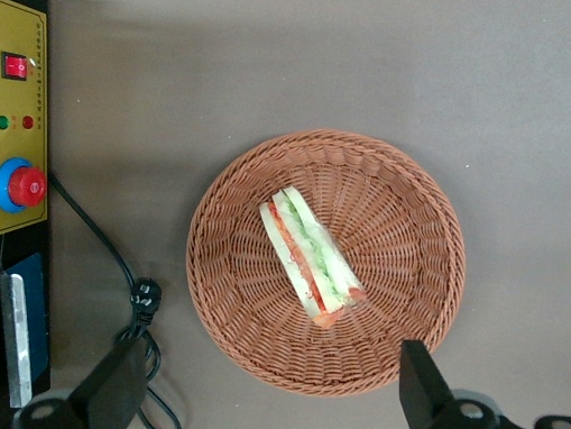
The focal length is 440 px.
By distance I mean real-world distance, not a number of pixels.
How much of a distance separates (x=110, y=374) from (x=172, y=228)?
41.6 cm

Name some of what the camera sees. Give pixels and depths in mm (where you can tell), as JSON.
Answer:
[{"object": "black cable", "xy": [146, 298]}, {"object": "sandwich", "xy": [307, 255], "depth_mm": 418}, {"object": "basket", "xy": [417, 213], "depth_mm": 463}]

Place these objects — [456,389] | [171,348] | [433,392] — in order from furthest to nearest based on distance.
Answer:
[171,348]
[456,389]
[433,392]

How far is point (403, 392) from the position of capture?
0.14 meters

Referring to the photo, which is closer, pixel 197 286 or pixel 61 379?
pixel 197 286

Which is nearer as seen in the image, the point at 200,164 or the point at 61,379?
the point at 200,164

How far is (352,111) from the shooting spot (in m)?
0.47

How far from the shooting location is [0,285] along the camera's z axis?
0.47 meters

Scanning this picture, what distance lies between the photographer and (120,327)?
1.865 ft

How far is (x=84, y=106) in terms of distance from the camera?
51.4 centimetres

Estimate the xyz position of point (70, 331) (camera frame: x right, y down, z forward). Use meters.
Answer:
(-0.278, 0.152, 0.579)

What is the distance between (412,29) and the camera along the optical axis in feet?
1.47

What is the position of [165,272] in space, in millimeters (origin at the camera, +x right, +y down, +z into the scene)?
(-147, 71, 545)

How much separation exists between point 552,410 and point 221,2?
614 mm

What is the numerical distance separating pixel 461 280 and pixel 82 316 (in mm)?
465

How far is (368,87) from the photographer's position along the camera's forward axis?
0.47m

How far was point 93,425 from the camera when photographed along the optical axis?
11.7 cm

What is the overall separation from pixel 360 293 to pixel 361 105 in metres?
0.21
